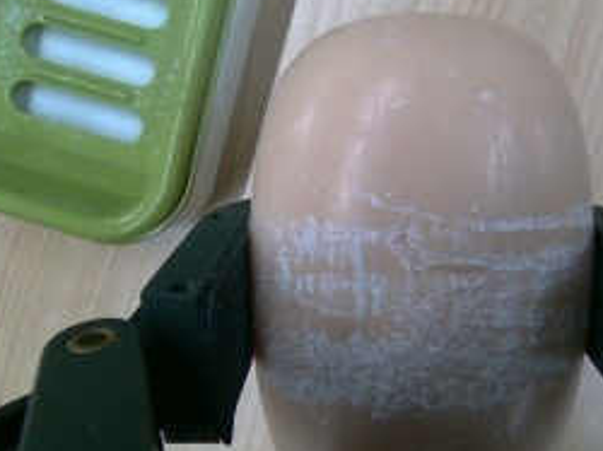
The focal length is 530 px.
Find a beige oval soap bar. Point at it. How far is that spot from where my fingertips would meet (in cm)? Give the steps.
Where the fingertips would meet: pixel (408, 241), depth ≈ 11.2 cm
Beige oval soap bar: pixel (423, 206), depth ≈ 6.5 cm
Forward = object depth − fingertip depth = 6.5 − 11.2 = -4.7 cm
Right of the fingertips ≈ -0.2 cm
Down from the fingertips ≈ -0.5 cm
Straight-line distance = √(forward² + right² + down²) = √((-4.7)² + (-0.2)² + (-0.5)²) = 4.7 cm
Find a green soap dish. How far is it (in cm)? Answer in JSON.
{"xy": [47, 54], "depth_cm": 15.4}
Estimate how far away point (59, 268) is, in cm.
17.2
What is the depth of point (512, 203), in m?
0.067
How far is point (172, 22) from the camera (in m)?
0.152
